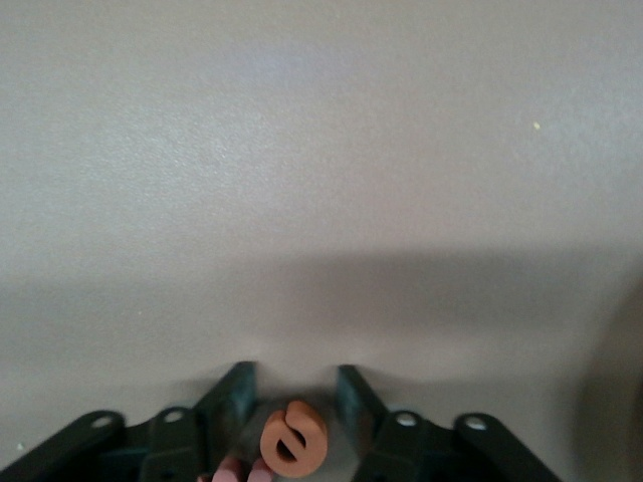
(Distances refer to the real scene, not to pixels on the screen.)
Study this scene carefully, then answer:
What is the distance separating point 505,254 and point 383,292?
1.91 inches

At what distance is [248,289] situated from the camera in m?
0.152

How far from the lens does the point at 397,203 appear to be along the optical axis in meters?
0.147

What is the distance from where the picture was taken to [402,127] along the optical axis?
146 millimetres

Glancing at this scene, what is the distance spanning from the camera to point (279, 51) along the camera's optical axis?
147mm

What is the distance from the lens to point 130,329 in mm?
155

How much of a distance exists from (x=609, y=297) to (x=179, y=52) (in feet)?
0.618

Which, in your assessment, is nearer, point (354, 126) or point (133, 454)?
point (133, 454)

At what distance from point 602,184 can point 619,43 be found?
0.168 ft

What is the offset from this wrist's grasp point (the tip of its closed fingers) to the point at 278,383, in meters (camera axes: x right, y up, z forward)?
(-0.007, 0.004, -0.011)

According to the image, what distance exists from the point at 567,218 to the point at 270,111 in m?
0.119

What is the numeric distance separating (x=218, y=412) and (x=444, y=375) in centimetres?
8.5

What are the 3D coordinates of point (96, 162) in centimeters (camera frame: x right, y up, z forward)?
(-9.0, 3.2, 15.2)

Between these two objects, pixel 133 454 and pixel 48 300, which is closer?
pixel 133 454

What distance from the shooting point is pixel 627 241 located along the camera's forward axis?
0.144 metres

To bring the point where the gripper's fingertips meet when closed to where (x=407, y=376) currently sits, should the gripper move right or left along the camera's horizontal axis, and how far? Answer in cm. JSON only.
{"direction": "right", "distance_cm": 4.3}

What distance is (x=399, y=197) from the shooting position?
0.483 ft

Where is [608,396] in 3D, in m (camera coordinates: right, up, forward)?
(0.108, -0.058, 0.147)

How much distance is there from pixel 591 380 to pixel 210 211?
6.29 inches

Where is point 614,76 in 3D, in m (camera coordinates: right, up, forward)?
(0.107, 0.061, 0.141)

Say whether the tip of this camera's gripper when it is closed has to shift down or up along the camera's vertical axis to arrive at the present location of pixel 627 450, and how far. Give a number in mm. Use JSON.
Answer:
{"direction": "down", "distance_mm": 19}

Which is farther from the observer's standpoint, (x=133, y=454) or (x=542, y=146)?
(x=542, y=146)

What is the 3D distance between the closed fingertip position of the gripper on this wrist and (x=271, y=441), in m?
0.028

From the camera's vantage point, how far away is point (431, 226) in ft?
0.483

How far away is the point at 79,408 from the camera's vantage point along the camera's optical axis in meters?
0.157
